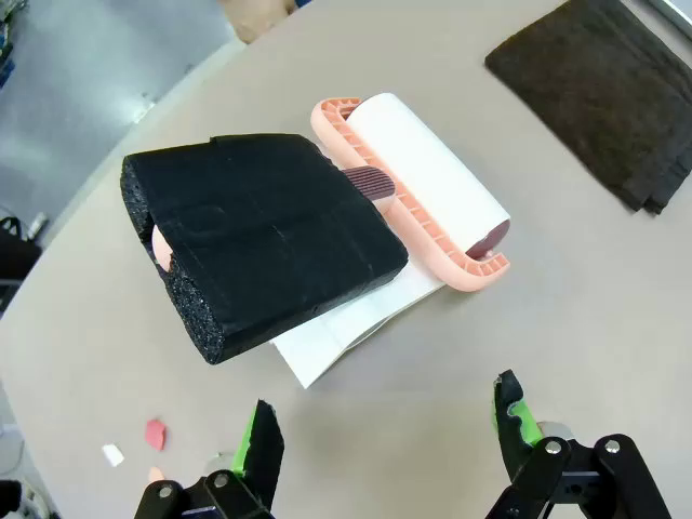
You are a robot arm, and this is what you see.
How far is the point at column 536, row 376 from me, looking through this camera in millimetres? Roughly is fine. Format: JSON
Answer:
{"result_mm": 217}
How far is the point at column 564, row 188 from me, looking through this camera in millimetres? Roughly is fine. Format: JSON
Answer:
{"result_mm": 233}
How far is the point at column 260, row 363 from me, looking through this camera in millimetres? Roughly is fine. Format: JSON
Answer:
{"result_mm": 250}
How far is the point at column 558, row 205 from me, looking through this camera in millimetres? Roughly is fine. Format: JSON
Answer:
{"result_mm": 232}
